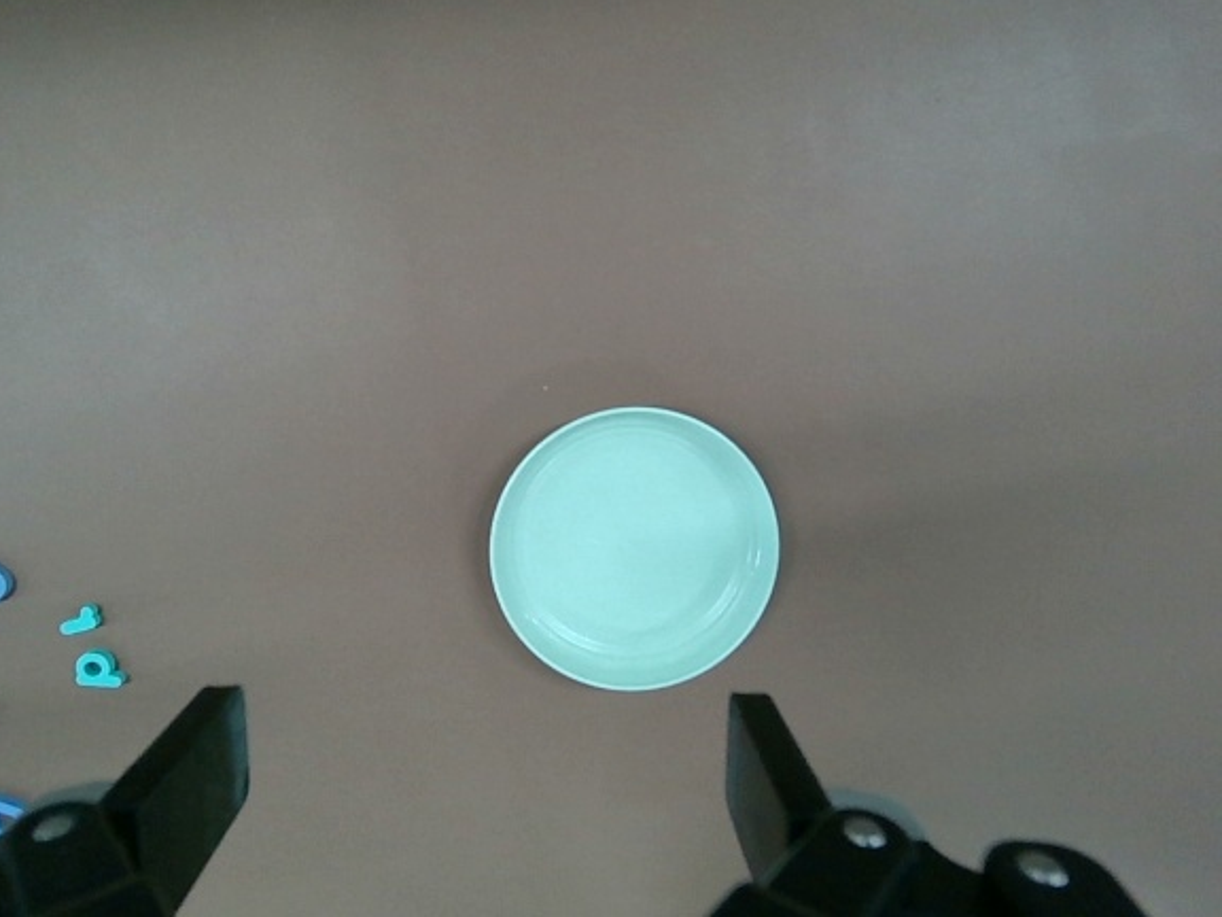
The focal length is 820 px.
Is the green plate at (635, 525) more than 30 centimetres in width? no
